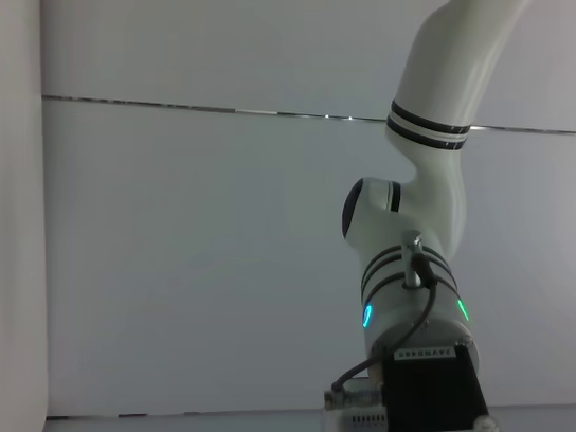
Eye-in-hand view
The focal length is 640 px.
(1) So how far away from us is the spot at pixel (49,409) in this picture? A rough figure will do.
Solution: 827 mm
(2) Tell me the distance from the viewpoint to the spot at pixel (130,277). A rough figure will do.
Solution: 795 mm
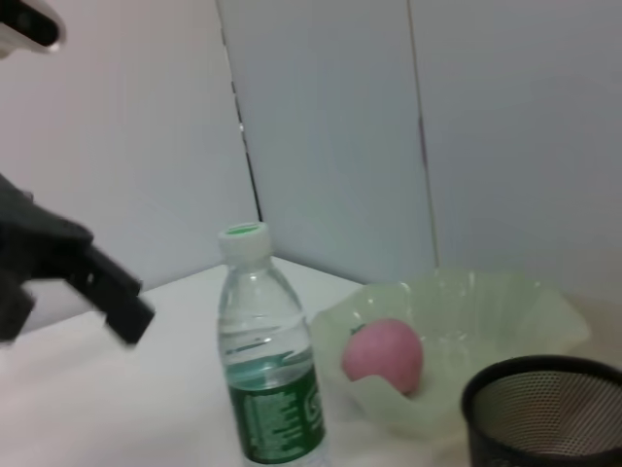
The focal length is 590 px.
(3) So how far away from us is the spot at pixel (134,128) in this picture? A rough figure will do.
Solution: 804 mm
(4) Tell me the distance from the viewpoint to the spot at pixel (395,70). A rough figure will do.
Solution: 577 mm
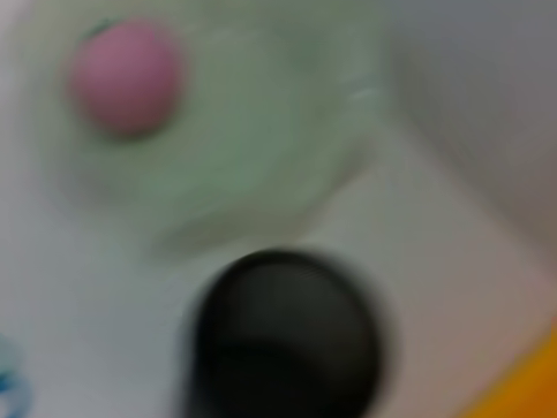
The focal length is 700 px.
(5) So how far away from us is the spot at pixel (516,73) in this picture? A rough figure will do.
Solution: 377 mm
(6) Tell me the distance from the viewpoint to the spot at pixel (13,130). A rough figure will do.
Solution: 421 mm
